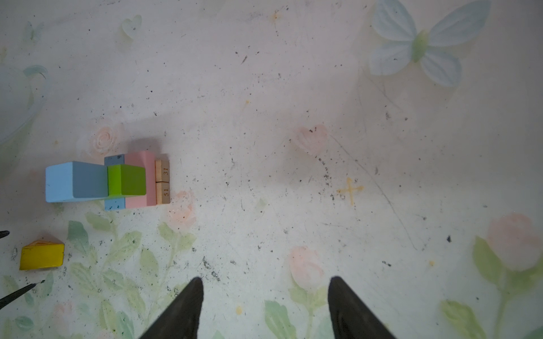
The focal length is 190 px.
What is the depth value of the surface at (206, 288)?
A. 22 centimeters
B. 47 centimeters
A.
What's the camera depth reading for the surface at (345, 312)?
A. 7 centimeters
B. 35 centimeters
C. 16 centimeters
A.
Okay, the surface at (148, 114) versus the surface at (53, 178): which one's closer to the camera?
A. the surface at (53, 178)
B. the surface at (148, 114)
A.
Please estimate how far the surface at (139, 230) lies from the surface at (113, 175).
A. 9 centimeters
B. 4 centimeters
A.
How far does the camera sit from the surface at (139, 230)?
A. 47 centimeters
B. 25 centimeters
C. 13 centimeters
B.
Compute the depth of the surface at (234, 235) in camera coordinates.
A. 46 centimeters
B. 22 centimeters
B.
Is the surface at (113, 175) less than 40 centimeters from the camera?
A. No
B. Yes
B.
